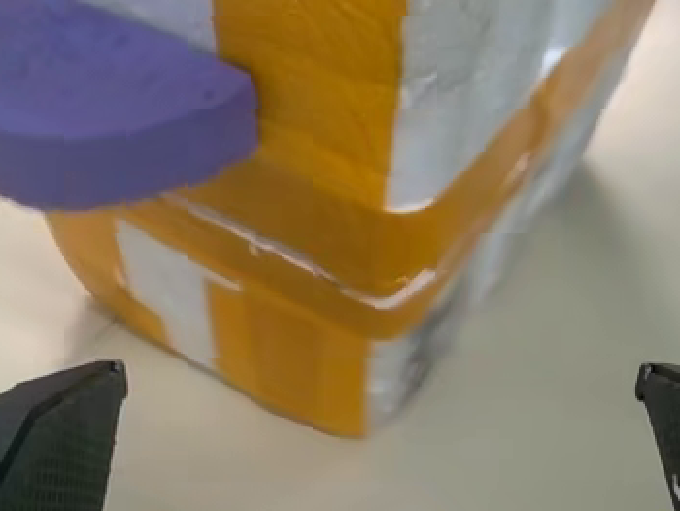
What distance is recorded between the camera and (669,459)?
0.096 meters

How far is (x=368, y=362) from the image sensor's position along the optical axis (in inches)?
9.32

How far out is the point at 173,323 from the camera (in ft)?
0.926

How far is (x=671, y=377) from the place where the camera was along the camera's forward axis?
9.7cm

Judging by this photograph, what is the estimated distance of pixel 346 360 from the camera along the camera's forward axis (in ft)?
0.789

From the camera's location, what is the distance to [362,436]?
28.4 cm

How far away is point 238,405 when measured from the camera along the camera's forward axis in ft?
0.967

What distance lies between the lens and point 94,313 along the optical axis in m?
0.320
